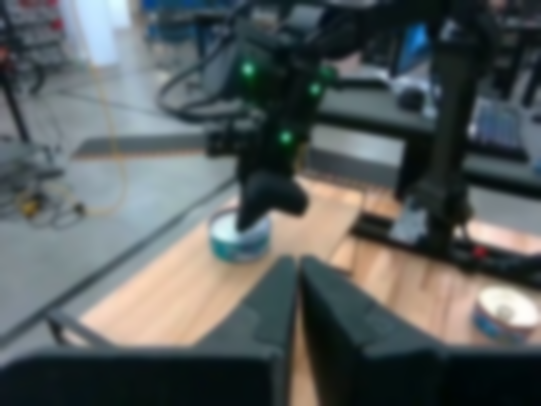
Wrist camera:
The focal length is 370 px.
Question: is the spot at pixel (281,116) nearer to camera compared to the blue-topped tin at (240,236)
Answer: yes

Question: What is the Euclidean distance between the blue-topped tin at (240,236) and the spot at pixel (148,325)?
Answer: about 15.4 centimeters

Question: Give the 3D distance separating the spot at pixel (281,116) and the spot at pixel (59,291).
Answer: about 183.6 centimeters

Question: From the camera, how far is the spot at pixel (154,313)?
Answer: about 40.1 centimeters

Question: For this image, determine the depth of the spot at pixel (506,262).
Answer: about 66.0 centimeters

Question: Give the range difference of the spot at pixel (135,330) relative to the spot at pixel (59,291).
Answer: about -140.7 centimeters

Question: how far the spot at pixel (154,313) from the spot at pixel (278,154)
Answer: about 22.5 centimeters

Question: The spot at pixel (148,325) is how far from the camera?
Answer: about 38.9 centimeters

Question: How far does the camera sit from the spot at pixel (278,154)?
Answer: about 40.9 centimeters

